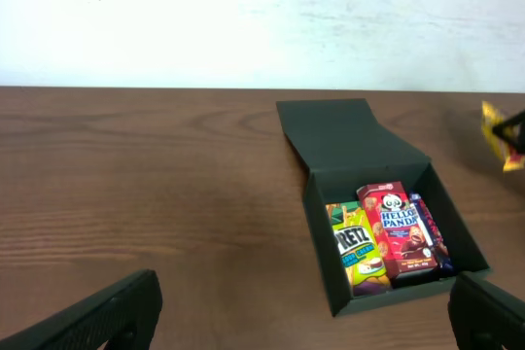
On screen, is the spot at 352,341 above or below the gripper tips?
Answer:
below
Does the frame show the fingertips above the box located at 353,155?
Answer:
no
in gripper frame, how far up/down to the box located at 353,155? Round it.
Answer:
down: 12 centimeters
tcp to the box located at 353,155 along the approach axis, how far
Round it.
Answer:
approximately 39 centimeters
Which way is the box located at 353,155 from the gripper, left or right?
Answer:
right
